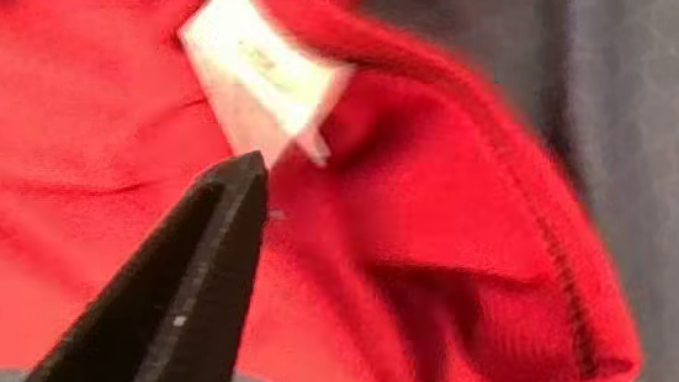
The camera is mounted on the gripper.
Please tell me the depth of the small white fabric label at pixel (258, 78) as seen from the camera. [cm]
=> ~15 cm.
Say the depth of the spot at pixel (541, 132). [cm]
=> ~16 cm.
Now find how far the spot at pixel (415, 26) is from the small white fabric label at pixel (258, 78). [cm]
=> ~4 cm.
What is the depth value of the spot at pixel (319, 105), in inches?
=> ~6 in.
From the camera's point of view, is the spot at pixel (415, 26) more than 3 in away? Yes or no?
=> Yes.
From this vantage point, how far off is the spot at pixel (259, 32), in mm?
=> ~144 mm.
